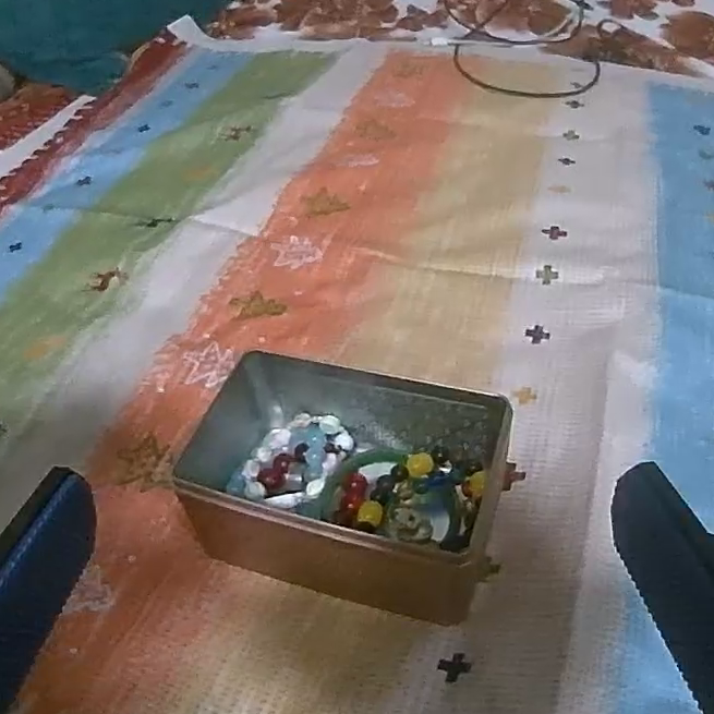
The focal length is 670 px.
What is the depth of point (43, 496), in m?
0.096
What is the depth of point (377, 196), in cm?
57.0
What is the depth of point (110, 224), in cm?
57.1
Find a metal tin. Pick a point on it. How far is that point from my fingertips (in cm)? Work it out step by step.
Where the fingertips would meet: pixel (369, 482), depth ≈ 12.9 cm
Metal tin: pixel (418, 580), depth ≈ 26.7 cm
Forward = object depth - fingertip depth = 26.7 - 12.9 = 13.8 cm
Right of the fingertips ≈ 2.2 cm
Down from the fingertips ≈ 8.3 cm
Total distance = √(forward² + right² + down²) = √(13.8² + 2.2² + 8.3²) = 16.3 cm
